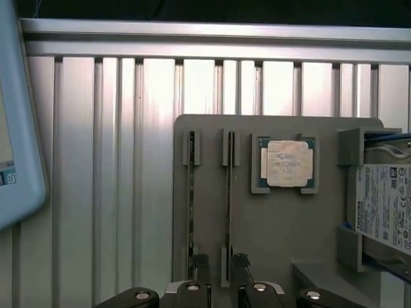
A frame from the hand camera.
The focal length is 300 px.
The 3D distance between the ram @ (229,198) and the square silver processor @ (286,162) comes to 63 mm.
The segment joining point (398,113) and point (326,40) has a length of 106 mm.
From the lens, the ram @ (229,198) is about 286 mm away.
